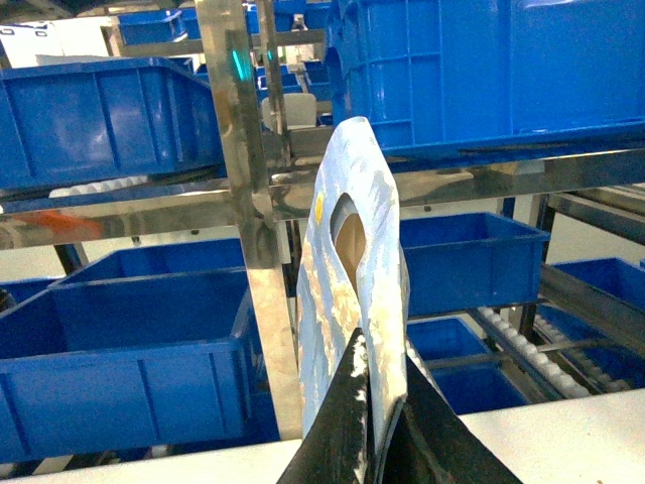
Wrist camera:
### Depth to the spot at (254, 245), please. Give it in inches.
16.3 inches

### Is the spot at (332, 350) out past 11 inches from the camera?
Nope

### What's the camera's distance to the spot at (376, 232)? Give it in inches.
3.4 inches

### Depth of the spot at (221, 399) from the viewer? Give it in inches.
23.4 inches

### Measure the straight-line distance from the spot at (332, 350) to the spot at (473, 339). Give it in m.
1.283 metres

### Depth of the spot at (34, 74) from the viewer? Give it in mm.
569 millimetres

